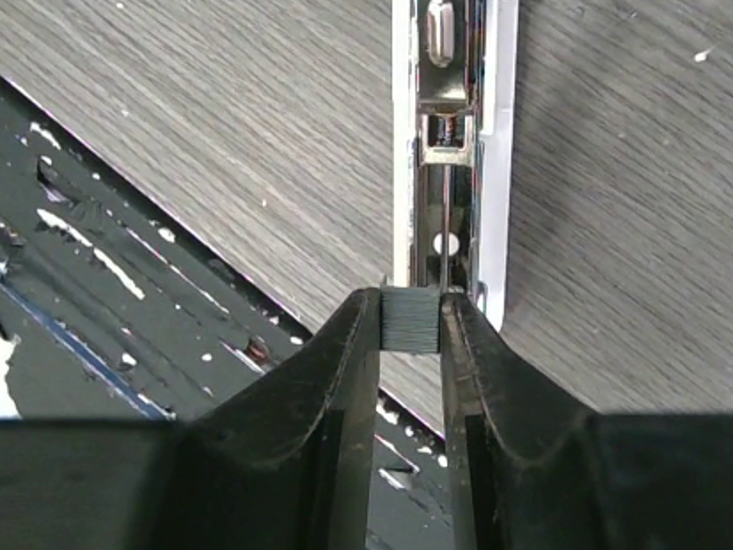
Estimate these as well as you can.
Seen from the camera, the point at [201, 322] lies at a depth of 0.235 meters.
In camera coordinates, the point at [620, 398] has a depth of 0.187 meters.
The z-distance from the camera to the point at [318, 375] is 0.098 meters.
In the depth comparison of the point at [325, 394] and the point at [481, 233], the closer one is the point at [325, 394].
